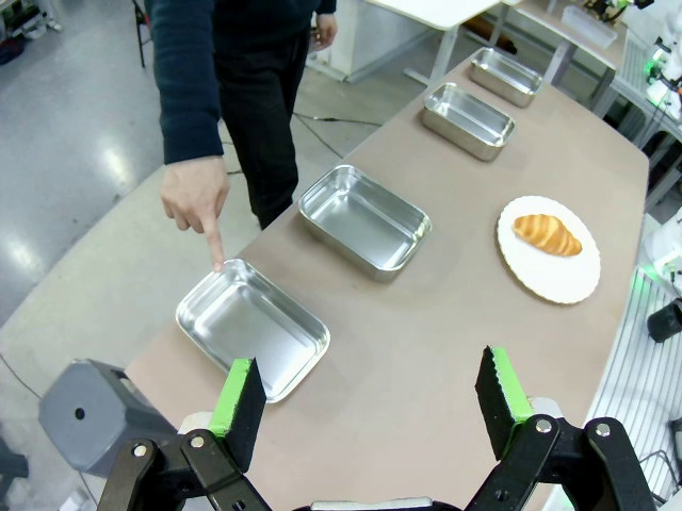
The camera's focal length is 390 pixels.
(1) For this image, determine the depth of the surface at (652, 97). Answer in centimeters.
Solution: 120.4cm
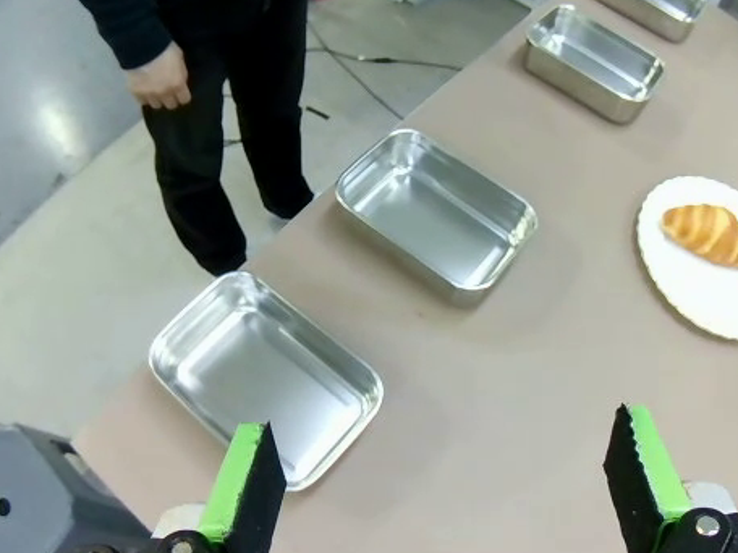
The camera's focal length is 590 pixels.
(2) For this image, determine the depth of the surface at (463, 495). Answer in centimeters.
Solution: 49.0cm
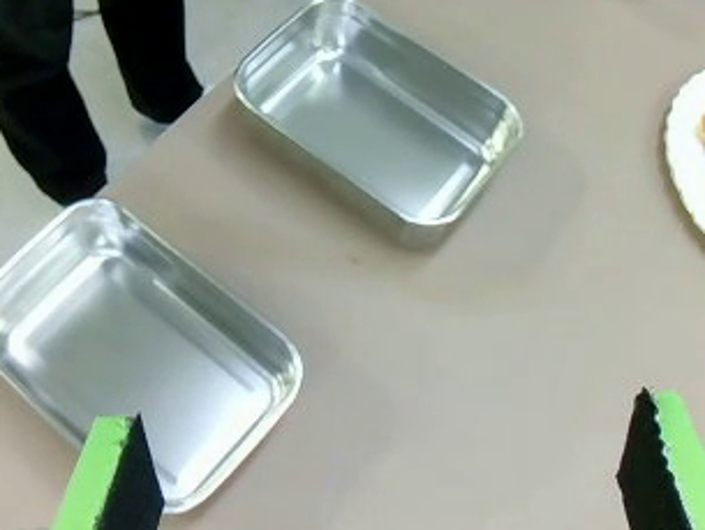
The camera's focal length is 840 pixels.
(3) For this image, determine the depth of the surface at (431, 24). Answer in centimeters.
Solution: 67.5cm
